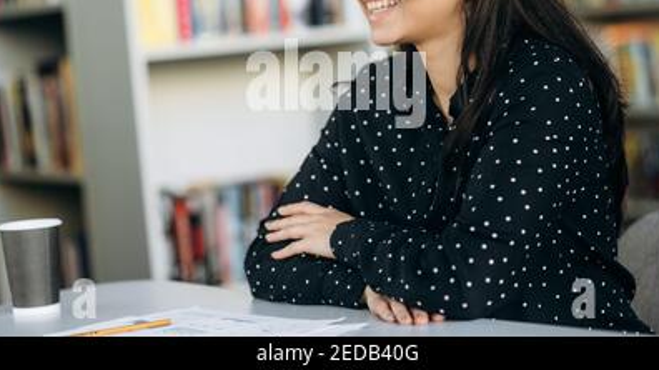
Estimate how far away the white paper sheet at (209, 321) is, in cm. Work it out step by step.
Edges: (80, 327), (367, 325)
Actual span ≈ 29.2 cm
Span in the image = √((367 - 80)² + (327 - 325)²) = 287 px
Focal length ≈ 1180 px
Distance = focal length × actual span / span in the image = 1180 × 29.2 / 287 = 120.1 cm
